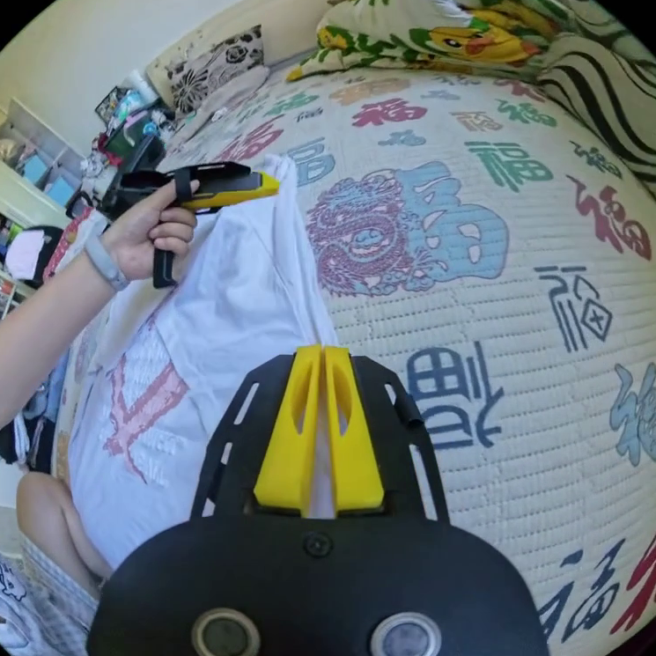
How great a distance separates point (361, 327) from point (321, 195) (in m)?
0.16

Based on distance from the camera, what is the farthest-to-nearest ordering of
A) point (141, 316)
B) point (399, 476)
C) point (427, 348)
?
1. point (141, 316)
2. point (427, 348)
3. point (399, 476)

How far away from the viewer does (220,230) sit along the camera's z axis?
0.917 ft

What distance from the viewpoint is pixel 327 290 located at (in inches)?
7.39

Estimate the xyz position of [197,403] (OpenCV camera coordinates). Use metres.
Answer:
(-0.115, 0.065, 0.193)

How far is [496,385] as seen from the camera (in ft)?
0.40

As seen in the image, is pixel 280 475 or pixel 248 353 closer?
pixel 280 475

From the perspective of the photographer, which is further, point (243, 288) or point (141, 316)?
point (141, 316)

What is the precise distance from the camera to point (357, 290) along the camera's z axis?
0.18 m

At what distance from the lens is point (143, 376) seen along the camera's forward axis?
0.24 metres

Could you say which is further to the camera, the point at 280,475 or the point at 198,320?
the point at 198,320

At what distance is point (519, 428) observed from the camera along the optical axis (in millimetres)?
109

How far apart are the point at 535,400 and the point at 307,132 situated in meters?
0.44

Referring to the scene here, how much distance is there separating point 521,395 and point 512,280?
0.258 ft

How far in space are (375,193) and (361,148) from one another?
4.01 inches

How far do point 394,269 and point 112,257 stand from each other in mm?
272

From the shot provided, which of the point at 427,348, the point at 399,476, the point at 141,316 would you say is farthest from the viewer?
the point at 141,316

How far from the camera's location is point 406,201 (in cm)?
19.9

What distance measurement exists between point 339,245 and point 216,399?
0.16 meters

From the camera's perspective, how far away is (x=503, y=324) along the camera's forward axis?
0.14 meters

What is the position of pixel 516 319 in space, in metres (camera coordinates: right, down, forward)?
(0.121, -0.009, 0.133)

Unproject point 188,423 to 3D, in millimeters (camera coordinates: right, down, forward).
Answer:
(-124, 83, 188)

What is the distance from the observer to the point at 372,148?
0.25m
